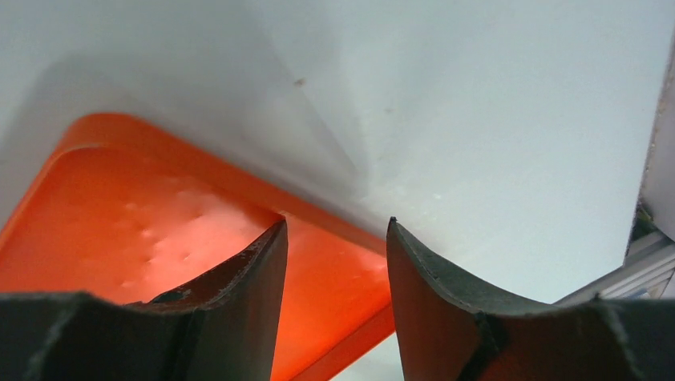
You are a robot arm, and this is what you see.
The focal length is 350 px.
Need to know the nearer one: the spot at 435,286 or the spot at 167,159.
the spot at 435,286
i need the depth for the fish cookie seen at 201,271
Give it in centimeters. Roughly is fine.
This photo doesn't show any fish cookie.
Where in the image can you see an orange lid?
158,230
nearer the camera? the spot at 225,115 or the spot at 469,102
the spot at 225,115
